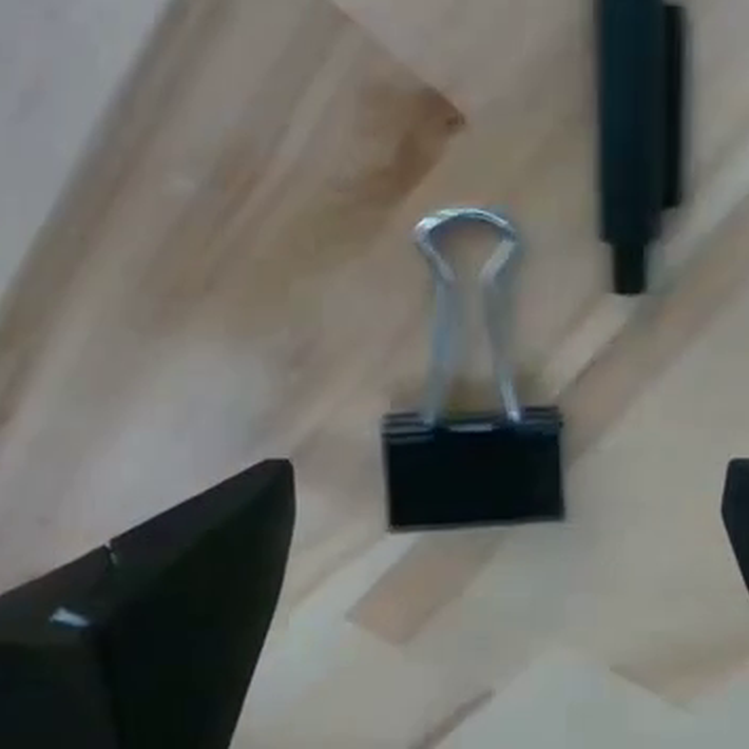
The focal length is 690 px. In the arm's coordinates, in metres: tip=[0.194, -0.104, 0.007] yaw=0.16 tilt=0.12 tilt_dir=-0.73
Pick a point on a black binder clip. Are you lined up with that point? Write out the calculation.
Black binder clip: at (473, 463)
Going straight down, the gripper lands at: (504, 413)
Offset right in the image ≈ -0.006 m
Offset up in the image ≈ -0.010 m
Image right, in the arm's axes = (cos(yaw), sin(yaw)) = (cos(0.16), sin(0.16)) = (0.987, 0.159)
Image up, in the arm's axes = (-sin(yaw), cos(yaw)) = (-0.159, 0.987)
Move = offset right · image right + offset up · image up = -0.006 · (0.987, 0.159) + (-0.010) · (-0.159, 0.987) = (-0.004, -0.011) m
Target = tip + move = (0.194, -0.104) + (-0.004, -0.011) = (0.190, -0.115) m
Length of the move = √((-0.004)² + (-0.011)²) = 0.012 m
Lined up (within 0.02 m)? 0.012 < 0.02, so yes
